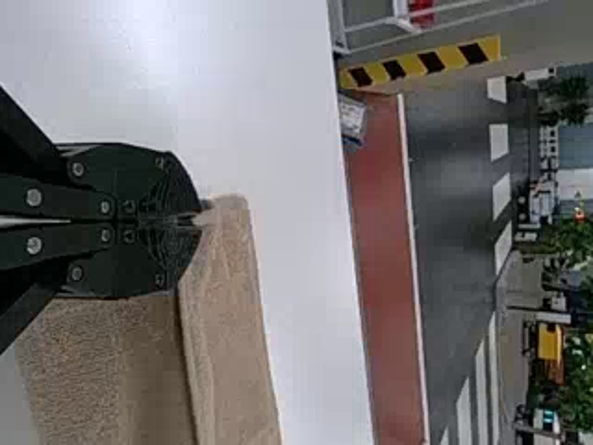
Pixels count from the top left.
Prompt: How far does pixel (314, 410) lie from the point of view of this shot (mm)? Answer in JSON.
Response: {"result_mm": 467}

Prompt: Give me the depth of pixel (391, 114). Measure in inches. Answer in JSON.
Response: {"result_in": 110.5}

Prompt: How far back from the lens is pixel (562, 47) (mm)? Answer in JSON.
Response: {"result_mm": 1620}

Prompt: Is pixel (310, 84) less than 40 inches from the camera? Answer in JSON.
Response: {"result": true}

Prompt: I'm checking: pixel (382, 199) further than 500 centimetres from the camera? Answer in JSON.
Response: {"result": false}

